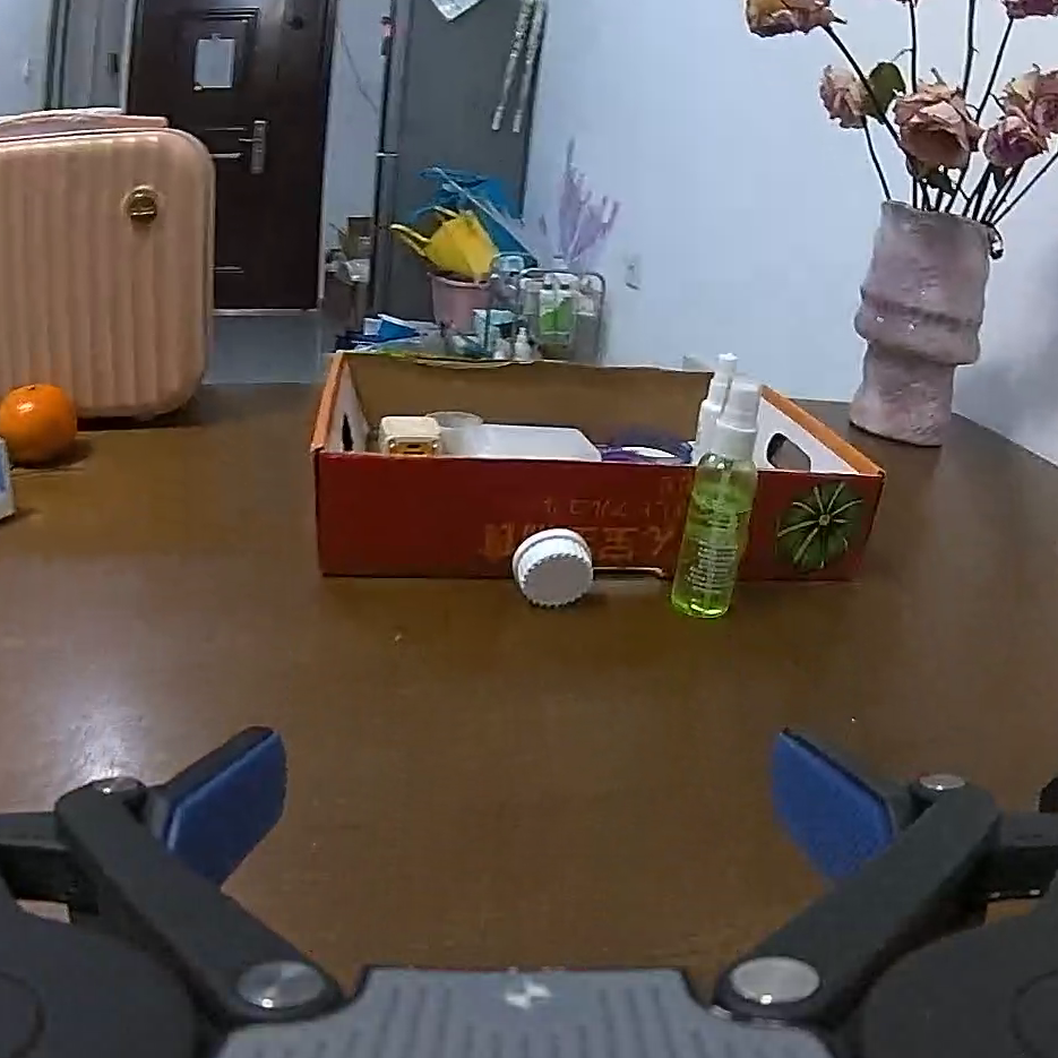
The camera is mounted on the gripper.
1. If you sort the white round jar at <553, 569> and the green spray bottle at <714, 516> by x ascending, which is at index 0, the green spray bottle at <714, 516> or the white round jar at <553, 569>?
the white round jar
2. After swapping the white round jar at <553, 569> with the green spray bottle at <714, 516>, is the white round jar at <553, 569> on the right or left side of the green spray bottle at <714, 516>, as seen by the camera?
right
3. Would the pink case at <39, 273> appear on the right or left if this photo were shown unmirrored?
left
